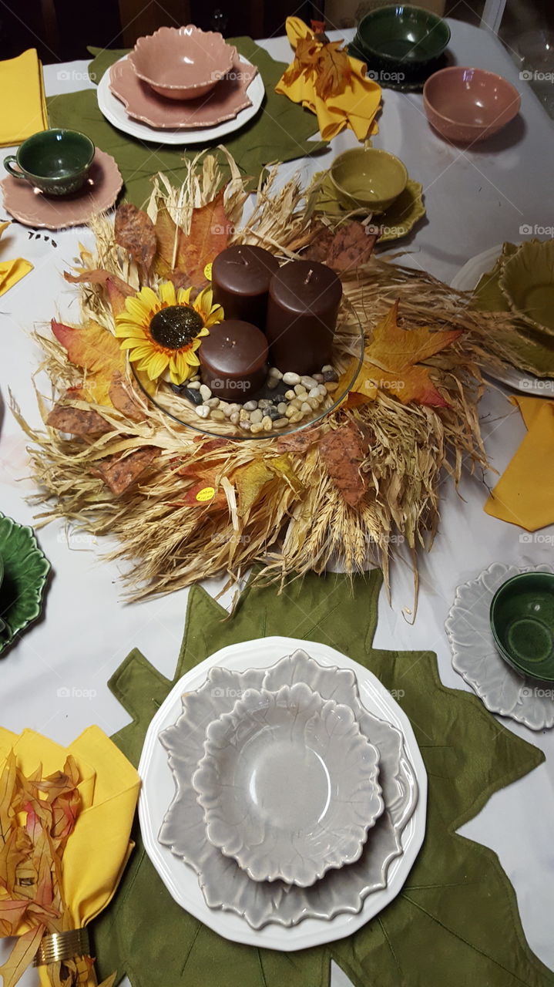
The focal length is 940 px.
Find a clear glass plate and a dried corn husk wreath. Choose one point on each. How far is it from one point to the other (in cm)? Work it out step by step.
Clear glass plate: at (228, 429), depth ≈ 107.4 cm
Dried corn husk wreath: at (274, 471), depth ≈ 103.7 cm
Offset in the image plane ≈ 7.1 cm
Depth offset = 107.4 − 103.7 = 3.7 cm
Straight-line distance = √(offset in the image plane² + depth offset²) = √(7.1² + 3.7²) = 8.0 cm
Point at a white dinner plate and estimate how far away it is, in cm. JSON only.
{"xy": [165, 795], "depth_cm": 92.5}
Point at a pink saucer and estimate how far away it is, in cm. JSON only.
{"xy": [186, 109], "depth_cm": 136.0}
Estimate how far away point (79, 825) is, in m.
0.904
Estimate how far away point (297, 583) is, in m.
1.043
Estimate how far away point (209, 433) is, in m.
1.065
